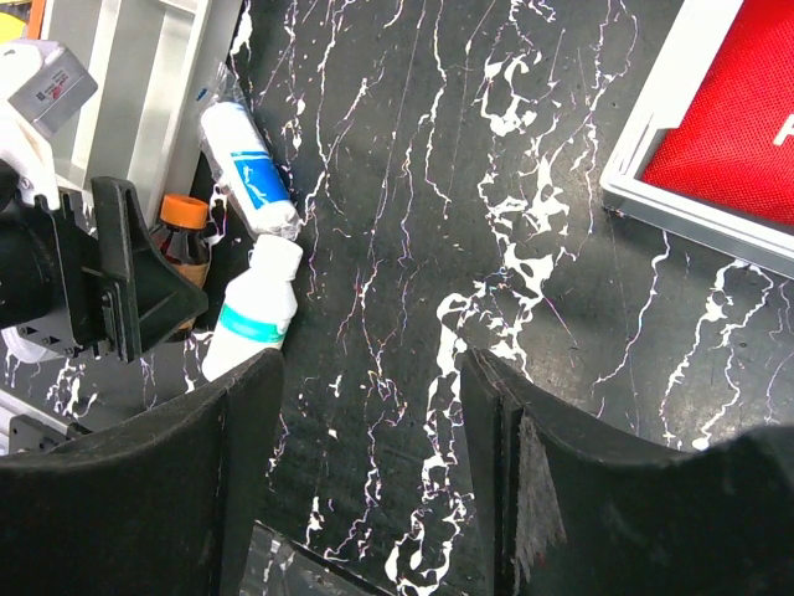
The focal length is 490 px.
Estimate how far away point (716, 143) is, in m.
0.21
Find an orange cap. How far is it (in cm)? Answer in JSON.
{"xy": [186, 211], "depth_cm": 30.9}
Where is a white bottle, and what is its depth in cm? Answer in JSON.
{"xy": [261, 304], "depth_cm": 29.7}
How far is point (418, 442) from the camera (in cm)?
31.2
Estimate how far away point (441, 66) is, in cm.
27.7
